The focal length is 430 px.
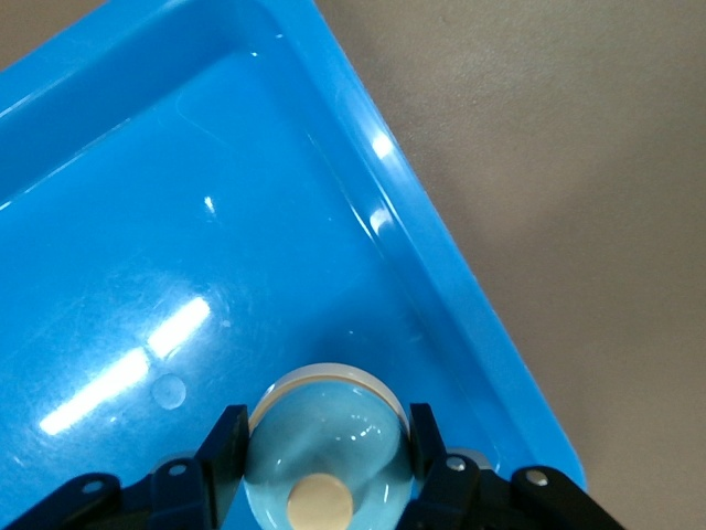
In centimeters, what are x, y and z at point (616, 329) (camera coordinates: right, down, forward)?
(11.2, 2.7, 18.2)

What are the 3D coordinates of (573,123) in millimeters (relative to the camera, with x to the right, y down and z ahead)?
(90, -60, 176)

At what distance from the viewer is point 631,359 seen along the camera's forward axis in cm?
18.3

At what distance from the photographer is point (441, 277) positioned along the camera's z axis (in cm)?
15.0

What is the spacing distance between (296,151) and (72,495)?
13.6 cm

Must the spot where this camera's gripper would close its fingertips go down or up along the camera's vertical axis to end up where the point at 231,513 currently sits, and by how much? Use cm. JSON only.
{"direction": "down", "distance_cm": 5.3}

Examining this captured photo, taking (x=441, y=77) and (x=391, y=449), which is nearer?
(x=391, y=449)

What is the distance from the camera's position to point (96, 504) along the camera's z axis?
98 millimetres

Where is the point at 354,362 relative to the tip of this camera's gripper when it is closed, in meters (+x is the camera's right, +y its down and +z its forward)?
(0.010, -0.018, 0.021)

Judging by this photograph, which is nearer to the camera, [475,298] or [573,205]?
[475,298]

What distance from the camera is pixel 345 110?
0.482 feet

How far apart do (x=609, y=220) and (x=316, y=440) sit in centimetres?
14.8

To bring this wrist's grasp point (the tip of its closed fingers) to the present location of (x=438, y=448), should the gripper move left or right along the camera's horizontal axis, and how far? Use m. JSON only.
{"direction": "right", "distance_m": 0.035}

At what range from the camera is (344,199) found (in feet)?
0.59

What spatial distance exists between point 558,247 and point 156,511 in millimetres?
168

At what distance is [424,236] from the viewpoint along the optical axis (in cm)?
14.9

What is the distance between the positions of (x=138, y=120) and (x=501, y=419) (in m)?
0.19

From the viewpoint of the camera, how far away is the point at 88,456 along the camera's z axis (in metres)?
0.19

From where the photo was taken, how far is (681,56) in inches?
6.79

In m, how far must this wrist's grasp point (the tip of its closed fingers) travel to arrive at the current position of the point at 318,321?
0.04

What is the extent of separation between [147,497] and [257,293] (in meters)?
0.09

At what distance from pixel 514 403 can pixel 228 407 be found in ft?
0.33

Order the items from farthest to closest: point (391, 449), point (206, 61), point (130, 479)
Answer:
point (130, 479) → point (206, 61) → point (391, 449)

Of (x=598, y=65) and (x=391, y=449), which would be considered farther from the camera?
(x=598, y=65)

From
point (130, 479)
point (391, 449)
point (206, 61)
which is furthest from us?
point (130, 479)

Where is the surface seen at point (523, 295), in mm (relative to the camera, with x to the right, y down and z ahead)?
(72, 12, 182)

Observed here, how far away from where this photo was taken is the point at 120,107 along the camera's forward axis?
6.73 inches
